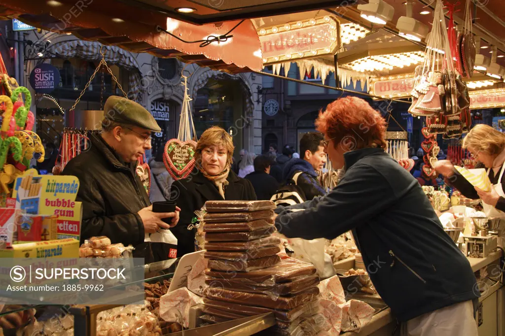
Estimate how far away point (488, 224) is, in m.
4.34
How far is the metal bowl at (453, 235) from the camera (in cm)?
381.4
